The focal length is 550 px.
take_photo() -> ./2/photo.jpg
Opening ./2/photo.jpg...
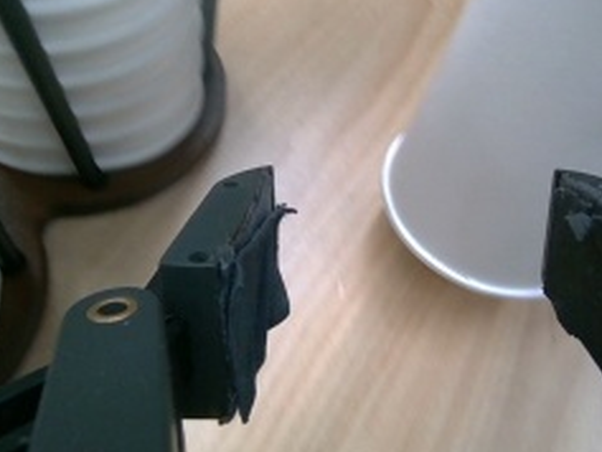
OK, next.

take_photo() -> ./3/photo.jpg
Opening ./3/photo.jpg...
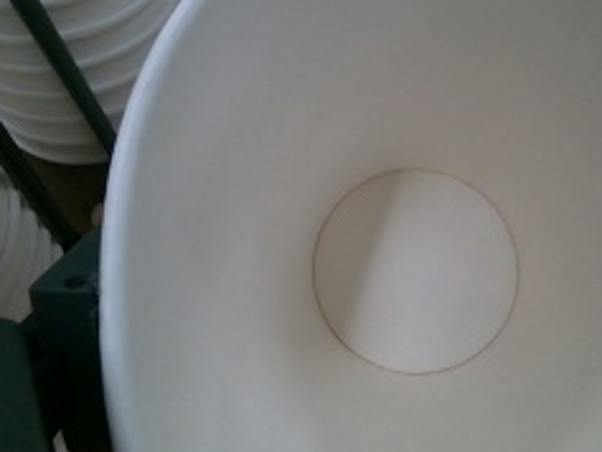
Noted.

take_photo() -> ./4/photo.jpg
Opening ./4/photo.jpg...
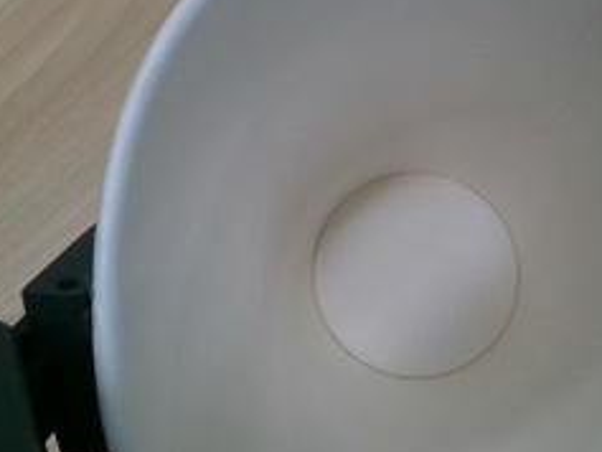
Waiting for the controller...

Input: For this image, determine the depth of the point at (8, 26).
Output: 23 cm.
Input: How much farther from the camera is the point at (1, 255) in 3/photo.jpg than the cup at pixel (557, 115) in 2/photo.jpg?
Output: 4 cm.
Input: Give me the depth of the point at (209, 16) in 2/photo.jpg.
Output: 20 cm.
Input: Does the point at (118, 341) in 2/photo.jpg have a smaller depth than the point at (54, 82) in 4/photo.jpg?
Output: Yep.
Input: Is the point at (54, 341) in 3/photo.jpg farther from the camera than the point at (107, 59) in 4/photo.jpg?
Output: Nope.
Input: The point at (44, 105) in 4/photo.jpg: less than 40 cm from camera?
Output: Yep.
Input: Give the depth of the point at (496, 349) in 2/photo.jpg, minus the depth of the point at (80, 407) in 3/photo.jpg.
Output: 13 cm.
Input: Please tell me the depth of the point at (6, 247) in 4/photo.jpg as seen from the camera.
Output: 22 cm.
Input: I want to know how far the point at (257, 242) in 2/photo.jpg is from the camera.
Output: 9 cm.
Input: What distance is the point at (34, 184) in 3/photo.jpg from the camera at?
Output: 18 cm.
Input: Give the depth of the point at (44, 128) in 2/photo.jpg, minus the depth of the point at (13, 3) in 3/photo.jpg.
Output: 3 cm.
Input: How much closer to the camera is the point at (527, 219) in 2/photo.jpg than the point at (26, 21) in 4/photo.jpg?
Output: 8 cm.
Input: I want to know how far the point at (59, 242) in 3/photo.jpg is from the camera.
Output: 21 cm.
